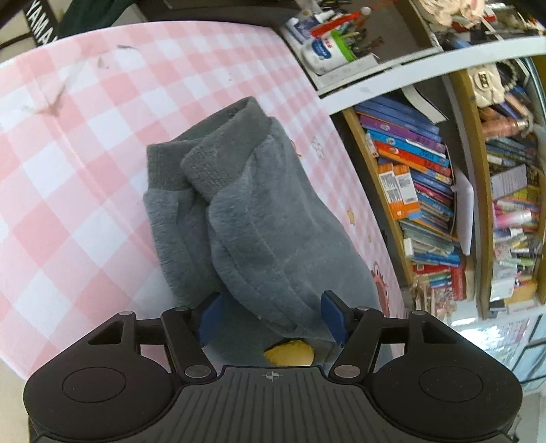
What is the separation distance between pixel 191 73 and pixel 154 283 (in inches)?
7.51

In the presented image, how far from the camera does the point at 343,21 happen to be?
363 millimetres

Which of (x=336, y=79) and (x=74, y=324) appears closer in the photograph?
(x=74, y=324)

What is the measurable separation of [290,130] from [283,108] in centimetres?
3.8

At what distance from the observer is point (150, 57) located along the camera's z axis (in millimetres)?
159

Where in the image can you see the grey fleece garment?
[253,218]

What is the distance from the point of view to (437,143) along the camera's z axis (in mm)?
511

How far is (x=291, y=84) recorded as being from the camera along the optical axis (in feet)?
1.235

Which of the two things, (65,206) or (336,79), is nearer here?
(65,206)

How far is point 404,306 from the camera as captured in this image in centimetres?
77.1

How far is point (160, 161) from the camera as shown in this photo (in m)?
0.130

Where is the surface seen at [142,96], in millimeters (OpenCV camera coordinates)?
(-99, -105, 152)

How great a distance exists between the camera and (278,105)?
32.1 cm

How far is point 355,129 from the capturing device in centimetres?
51.4

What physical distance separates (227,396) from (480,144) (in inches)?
25.06

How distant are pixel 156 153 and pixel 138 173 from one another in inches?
1.12

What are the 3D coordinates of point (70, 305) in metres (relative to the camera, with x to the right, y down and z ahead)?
(-0.105, 0.036, 0.098)

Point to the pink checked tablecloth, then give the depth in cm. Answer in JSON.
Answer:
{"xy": [85, 170], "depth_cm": 11.6}

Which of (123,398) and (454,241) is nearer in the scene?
(123,398)
